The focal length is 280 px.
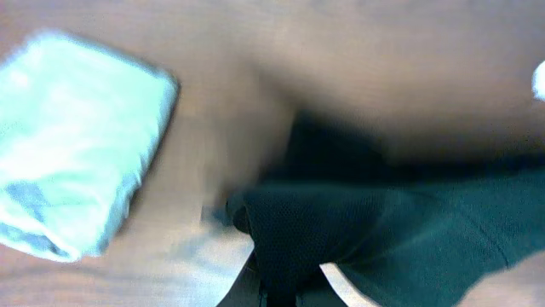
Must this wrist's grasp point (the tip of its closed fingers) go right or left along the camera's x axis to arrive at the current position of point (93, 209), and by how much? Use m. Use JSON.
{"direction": "left", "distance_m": 0.214}

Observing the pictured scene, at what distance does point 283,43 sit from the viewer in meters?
0.510

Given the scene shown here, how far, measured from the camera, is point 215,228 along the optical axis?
40.9 centimetres

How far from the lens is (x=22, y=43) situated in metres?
0.477

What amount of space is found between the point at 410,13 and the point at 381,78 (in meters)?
0.171

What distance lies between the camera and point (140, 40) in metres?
0.493

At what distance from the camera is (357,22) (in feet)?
1.750

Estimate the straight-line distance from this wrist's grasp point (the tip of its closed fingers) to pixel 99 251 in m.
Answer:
0.325

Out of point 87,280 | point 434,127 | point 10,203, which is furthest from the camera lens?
point 434,127

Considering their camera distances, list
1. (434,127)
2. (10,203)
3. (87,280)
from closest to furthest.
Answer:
(10,203) → (87,280) → (434,127)

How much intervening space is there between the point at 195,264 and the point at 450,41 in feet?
1.993

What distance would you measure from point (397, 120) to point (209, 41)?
0.362 m

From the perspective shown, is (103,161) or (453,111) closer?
(103,161)

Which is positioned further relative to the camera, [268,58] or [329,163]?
[268,58]

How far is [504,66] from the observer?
20.65 inches

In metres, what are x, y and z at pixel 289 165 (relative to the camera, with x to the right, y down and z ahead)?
(0.024, 0.019, 0.443)

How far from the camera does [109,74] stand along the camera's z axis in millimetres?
403

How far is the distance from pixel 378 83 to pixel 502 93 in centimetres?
23.6

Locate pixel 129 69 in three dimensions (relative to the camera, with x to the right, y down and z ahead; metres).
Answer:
(-0.218, -0.126, 0.411)

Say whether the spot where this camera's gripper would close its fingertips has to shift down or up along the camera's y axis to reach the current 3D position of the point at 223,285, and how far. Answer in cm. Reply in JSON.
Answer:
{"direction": "down", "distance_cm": 15.1}

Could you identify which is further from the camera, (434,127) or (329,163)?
(434,127)

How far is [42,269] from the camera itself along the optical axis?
0.379 m

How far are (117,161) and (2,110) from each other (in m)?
0.201

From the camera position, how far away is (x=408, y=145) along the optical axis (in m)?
0.466

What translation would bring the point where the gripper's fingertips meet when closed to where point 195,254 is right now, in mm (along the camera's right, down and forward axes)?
(-113, 111, 302)

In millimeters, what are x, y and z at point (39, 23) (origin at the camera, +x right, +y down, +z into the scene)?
(-421, -233, 490)

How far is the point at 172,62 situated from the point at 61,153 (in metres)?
0.229
